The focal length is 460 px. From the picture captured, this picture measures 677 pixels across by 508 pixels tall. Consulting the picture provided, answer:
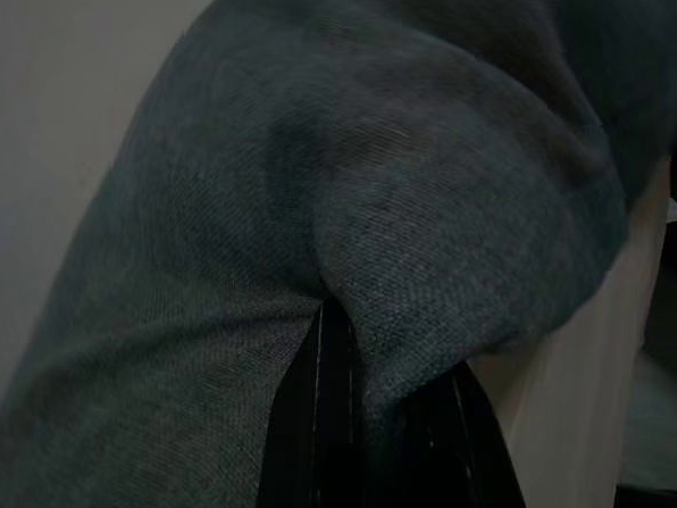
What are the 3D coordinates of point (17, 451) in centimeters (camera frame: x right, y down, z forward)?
(-8.3, 5.1, 11.9)

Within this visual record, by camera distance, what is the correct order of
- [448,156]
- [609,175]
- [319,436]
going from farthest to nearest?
[609,175] → [448,156] → [319,436]

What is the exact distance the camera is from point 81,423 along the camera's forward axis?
0.360ft

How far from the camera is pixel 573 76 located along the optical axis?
0.12 meters

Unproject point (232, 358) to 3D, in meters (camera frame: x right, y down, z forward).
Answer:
(-0.024, 0.024, 0.105)

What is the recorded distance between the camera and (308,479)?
2.48 inches

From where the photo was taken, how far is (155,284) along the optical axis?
0.398ft

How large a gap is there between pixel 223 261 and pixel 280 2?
7.7cm

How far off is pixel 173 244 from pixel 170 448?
0.05 meters

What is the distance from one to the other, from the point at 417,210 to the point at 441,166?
13mm

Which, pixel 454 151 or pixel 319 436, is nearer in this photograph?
pixel 319 436

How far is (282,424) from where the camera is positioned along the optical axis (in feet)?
0.24

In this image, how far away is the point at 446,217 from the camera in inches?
3.23

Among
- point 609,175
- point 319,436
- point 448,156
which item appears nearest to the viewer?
point 319,436

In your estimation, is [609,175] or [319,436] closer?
[319,436]

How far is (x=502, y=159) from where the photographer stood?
0.312 ft

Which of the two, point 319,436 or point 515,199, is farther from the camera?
point 515,199

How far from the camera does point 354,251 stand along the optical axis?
0.08m

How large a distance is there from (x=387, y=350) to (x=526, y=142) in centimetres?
5.9

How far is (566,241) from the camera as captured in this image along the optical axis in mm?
102

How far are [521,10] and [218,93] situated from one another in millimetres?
79

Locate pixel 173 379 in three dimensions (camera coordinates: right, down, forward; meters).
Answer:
(-0.038, 0.028, 0.105)
